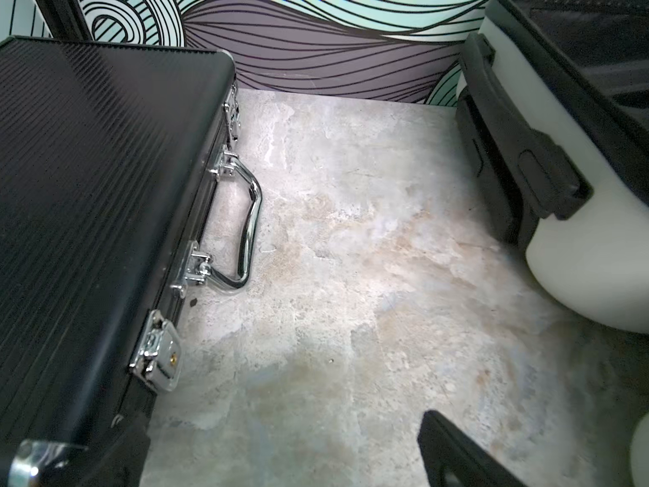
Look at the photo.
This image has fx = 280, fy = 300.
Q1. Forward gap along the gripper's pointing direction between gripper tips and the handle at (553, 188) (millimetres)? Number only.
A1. 101

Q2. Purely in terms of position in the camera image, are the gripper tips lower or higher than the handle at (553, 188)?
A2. lower

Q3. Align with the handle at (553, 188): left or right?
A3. right

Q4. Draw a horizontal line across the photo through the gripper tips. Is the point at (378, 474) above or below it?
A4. below

